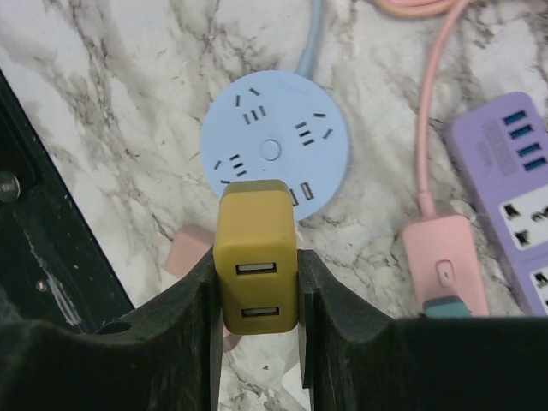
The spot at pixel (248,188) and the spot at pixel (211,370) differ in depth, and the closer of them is the spot at pixel (211,370).
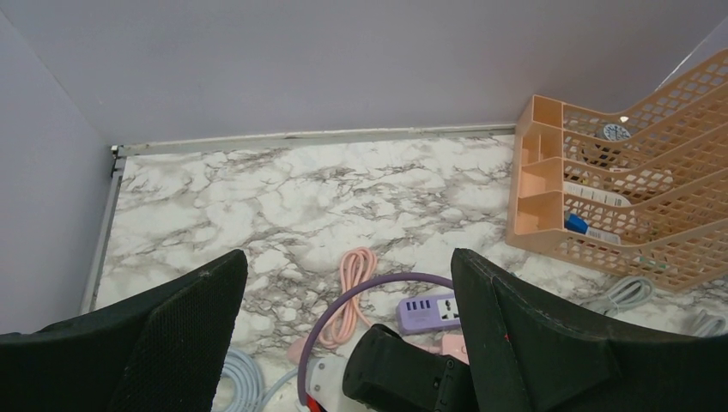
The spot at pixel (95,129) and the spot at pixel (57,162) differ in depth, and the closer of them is the spot at pixel (57,162).
